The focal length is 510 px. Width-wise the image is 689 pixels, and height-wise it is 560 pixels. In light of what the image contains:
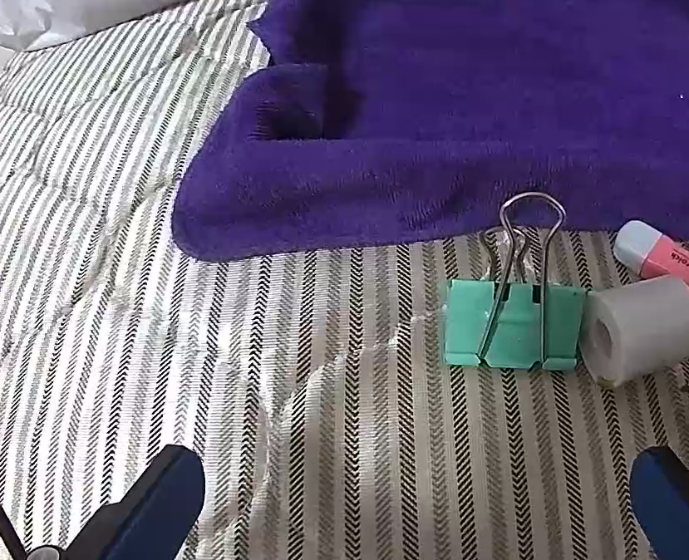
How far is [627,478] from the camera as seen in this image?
4.93 inches

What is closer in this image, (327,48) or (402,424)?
(402,424)

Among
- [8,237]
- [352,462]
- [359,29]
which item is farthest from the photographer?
[359,29]

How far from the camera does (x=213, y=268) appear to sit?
0.590ft

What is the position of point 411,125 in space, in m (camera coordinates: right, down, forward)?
(0.027, -0.064, 0.203)

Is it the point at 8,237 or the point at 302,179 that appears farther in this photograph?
the point at 8,237

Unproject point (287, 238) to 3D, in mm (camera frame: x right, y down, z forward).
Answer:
(-20, -14, 173)

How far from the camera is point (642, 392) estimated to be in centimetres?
13.9

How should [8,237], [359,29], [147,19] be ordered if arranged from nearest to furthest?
[8,237] → [359,29] → [147,19]

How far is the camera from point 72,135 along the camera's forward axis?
9.24 inches

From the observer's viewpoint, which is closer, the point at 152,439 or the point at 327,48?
the point at 152,439

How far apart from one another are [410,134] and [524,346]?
0.332 ft

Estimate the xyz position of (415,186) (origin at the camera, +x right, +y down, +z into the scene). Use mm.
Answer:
(21, -29, 154)

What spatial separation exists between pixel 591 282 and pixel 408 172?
0.074 m

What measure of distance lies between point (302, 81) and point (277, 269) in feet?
0.234

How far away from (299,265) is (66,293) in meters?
0.096

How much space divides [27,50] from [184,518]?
14.21 inches

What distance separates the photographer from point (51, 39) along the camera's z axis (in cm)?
29.2

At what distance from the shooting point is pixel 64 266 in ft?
0.621

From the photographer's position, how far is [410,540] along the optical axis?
0.410 feet

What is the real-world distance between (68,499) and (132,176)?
13.7 centimetres

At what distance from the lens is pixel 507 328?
0.144 m

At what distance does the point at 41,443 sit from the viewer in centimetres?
14.9
